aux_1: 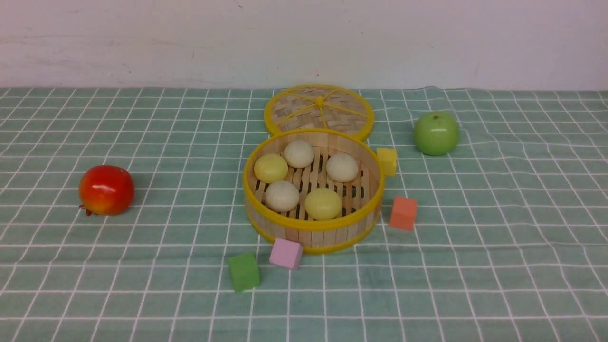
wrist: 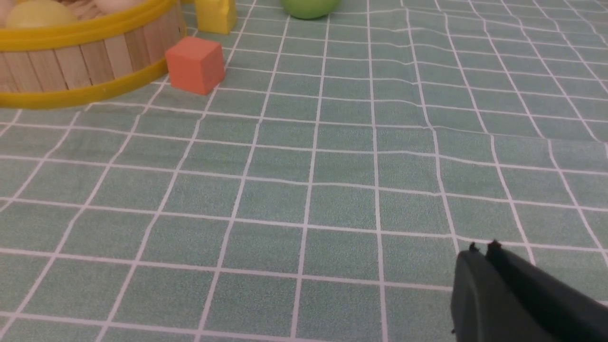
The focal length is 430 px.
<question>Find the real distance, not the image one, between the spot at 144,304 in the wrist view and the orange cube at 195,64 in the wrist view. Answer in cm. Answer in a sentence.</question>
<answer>The 3D distance between the spot at 144,304 in the wrist view and the orange cube at 195,64 in the wrist view comes to 21.3 centimeters.</answer>
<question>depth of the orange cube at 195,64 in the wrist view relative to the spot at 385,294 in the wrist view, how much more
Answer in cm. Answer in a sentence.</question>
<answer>The front-to-back separation from the spot at 385,294 in the wrist view back to the orange cube at 195,64 in the wrist view is 13.2 centimeters.</answer>
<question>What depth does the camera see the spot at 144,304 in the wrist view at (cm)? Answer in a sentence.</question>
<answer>The spot at 144,304 in the wrist view lies at roughly 23.8 centimeters from the camera.</answer>
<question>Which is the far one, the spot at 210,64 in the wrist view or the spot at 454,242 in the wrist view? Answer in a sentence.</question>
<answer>Out of the spot at 210,64 in the wrist view and the spot at 454,242 in the wrist view, the one further from the camera is the spot at 210,64 in the wrist view.</answer>
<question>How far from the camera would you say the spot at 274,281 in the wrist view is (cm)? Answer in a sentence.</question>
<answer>As far as I can tell, the spot at 274,281 in the wrist view is 24.7 centimeters from the camera.</answer>
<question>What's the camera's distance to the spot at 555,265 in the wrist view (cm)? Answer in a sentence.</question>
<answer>The distance between the lens and the spot at 555,265 in the wrist view is 25.3 centimeters.</answer>
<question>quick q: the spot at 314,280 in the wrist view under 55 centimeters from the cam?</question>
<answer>yes</answer>
